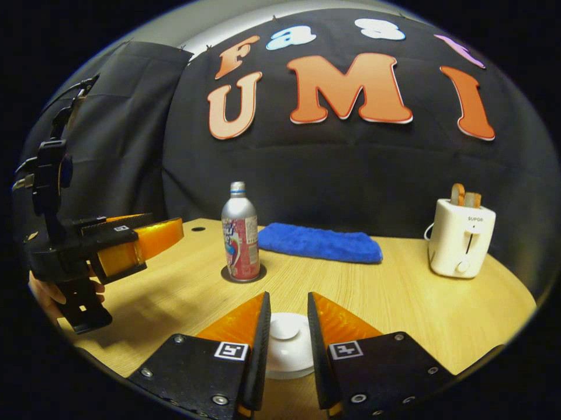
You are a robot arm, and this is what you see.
The distance from the camera to the dark round coaster at (244,280) is thirty-seven centimetres.
The worktop at (389,303) lies at roughly twenty-six centimetres from the camera.
The depth of the surface at (197,157) is ninety-one centimetres.
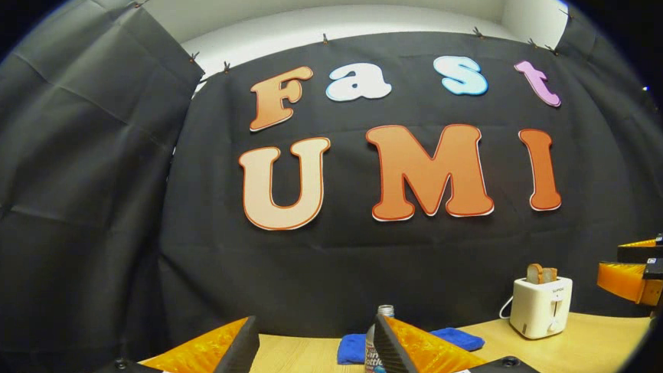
The distance from the camera to the surface at (451,120) is sixty-nine centimetres.
The surface at (220,363) lies at roughly seven centimetres from the camera.
The depth of the surface at (316,327) is fifty-seven centimetres.
